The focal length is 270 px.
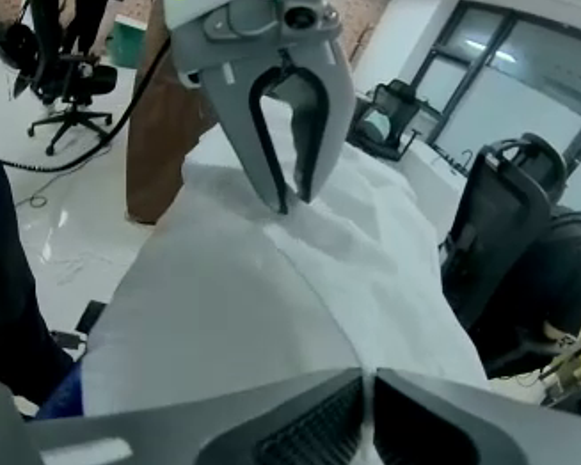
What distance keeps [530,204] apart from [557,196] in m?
0.120

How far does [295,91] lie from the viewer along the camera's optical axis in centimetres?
18.8

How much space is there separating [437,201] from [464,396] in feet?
8.159

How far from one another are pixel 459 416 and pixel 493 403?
0.013 metres

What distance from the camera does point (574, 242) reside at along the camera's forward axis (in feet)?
1.686

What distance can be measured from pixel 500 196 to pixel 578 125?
232.1cm

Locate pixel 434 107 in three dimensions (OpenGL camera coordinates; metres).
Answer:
(1.889, 1.781, -3.133)

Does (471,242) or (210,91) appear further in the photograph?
(471,242)

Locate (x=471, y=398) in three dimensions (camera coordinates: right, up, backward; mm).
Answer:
(54, -54, -62)

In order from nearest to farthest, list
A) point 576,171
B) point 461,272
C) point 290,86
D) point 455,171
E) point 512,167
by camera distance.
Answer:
point 290,86 → point 512,167 → point 461,272 → point 576,171 → point 455,171

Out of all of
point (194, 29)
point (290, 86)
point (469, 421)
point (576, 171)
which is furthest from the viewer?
point (576, 171)

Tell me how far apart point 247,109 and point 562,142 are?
2996 mm

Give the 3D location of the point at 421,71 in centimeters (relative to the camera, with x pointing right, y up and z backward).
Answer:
(182.8, 247.2, -334.0)

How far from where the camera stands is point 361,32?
3999 mm

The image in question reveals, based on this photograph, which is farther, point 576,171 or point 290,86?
point 576,171

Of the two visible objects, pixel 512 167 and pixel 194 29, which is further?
pixel 512 167

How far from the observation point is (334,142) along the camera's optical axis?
0.587ft

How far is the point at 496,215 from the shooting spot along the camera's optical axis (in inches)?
24.88

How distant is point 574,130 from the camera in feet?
4.857

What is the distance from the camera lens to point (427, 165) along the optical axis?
7.549ft

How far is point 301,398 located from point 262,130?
0.151 m

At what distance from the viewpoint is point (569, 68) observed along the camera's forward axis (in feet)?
4.793

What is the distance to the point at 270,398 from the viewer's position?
0.079m
